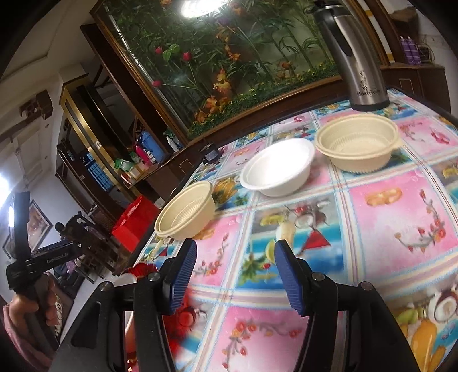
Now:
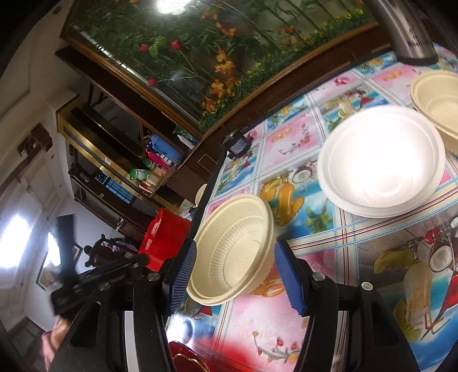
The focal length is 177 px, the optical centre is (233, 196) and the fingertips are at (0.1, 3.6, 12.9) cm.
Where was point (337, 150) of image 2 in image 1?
[258, 162]
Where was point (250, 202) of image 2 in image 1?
[204, 186]
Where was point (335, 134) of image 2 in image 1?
[260, 153]
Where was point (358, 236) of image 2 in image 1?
[257, 207]
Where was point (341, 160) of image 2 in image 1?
[259, 167]
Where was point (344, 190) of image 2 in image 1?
[253, 181]
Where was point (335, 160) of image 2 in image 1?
[255, 166]
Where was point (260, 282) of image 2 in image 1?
[199, 231]
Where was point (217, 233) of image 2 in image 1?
[179, 207]
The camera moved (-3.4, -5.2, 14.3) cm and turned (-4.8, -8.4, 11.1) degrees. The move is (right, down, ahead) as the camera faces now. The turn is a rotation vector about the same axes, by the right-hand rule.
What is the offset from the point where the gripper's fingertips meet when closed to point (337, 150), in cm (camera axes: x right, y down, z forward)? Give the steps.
Same point in image 1: (258, 162)
Lens distortion: too large to triangulate
Depth ≈ 15.6 cm
Right of the camera ≈ 10.8 cm
Down from the camera ≈ -4.7 cm
Offset = (right, down, depth) − fingertips = (10.8, -4.7, 15.6) − (0.1, 3.6, 12.9) = (10.7, -8.3, 2.7) cm
Between the fingers? no
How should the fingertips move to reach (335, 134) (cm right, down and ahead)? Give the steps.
Same point in image 1: (260, 153)
Lens distortion: too large to triangulate
Depth ≈ 15.9 cm
Right of the camera ≈ 11.0 cm
Down from the camera ≈ -6.7 cm
Offset = (right, down, depth) − fingertips = (11.0, -6.7, 15.9) − (0.1, 3.6, 12.9) = (10.9, -10.3, 3.0) cm
Between the fingers? no
